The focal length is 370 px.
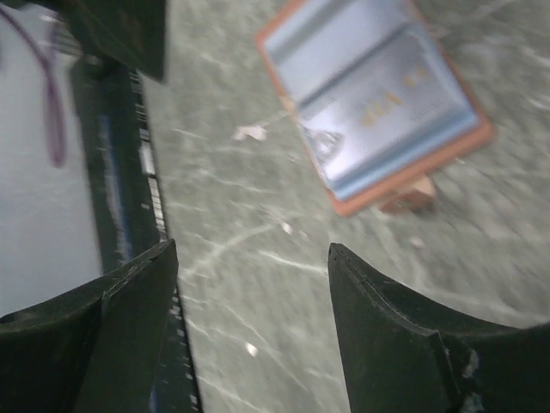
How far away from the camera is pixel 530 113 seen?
19.7cm

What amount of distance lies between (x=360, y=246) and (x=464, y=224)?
0.065 m

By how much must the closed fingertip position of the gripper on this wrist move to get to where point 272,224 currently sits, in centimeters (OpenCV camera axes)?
(0.8, -0.4, 14.3)

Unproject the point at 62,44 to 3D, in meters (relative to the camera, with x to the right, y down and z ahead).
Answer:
(-0.279, -0.212, 0.476)

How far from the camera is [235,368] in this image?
31.7 centimetres

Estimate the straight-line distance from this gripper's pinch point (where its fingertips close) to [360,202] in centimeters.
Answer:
11.9

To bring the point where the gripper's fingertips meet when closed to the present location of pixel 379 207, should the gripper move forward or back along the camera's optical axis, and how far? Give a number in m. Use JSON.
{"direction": "forward", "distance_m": 0.095}

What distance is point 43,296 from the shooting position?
51.5 cm

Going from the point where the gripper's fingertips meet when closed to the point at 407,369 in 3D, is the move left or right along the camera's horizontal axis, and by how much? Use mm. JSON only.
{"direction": "right", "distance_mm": 33}

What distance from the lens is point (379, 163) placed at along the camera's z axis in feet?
0.759

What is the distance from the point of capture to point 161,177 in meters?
0.368

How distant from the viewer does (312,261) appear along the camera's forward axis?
0.894 feet

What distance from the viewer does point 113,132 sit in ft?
1.346

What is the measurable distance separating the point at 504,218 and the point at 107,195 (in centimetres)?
37.7

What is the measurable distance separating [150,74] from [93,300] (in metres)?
0.116

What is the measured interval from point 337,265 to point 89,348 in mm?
78

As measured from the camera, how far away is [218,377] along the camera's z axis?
327mm

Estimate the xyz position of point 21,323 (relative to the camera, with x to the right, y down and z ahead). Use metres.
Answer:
(-0.048, 0.022, 0.068)

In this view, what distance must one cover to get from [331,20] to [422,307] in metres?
0.222

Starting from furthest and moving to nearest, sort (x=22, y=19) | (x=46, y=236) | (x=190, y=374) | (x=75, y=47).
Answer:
1. (x=22, y=19)
2. (x=46, y=236)
3. (x=75, y=47)
4. (x=190, y=374)

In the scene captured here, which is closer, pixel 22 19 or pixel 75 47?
pixel 75 47

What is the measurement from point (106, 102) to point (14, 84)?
0.277 m

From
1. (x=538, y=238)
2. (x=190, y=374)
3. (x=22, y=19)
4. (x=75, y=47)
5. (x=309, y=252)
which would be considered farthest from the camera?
(x=22, y=19)

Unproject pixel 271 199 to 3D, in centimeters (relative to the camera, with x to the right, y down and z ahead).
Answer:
(-0.3, -0.6, 29.3)

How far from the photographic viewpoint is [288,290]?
28.5 centimetres

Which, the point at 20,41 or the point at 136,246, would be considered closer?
the point at 136,246

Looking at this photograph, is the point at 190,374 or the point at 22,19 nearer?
the point at 190,374
